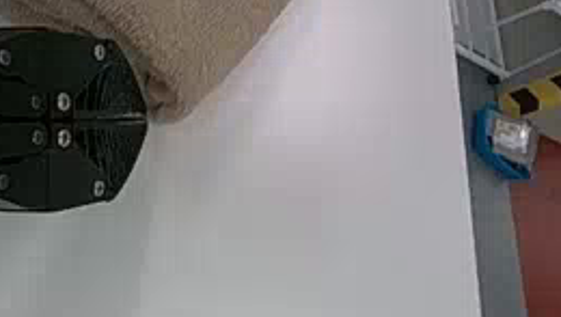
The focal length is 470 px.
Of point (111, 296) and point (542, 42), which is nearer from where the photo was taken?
point (111, 296)

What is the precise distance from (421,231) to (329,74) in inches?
5.02

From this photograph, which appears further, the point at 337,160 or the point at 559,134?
the point at 559,134

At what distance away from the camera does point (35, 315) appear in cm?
18.7

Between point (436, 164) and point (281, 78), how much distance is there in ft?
0.48

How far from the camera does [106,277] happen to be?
0.20 metres

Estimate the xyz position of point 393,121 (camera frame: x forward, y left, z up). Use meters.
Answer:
(0.341, -0.084, 0.027)

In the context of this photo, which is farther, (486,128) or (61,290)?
(486,128)

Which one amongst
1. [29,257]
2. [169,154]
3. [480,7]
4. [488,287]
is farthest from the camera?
[480,7]

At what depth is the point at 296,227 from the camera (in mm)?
271

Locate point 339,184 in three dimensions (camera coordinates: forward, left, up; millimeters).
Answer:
(297, -38, -16)

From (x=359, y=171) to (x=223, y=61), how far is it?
12.7cm

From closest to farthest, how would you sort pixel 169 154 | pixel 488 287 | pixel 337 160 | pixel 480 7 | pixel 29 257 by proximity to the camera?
pixel 29 257
pixel 169 154
pixel 337 160
pixel 488 287
pixel 480 7

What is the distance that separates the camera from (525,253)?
6.350 ft

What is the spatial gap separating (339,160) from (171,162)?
114 mm

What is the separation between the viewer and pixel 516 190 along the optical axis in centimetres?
201.9

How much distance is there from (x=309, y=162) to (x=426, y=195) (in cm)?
10.6

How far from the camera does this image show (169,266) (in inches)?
8.71

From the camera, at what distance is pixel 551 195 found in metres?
2.20

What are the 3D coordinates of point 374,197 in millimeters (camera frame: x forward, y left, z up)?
(312, -63, -25)

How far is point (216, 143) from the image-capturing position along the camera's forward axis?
25.2 centimetres

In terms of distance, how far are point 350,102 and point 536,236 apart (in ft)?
6.72

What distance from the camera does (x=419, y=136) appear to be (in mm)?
354
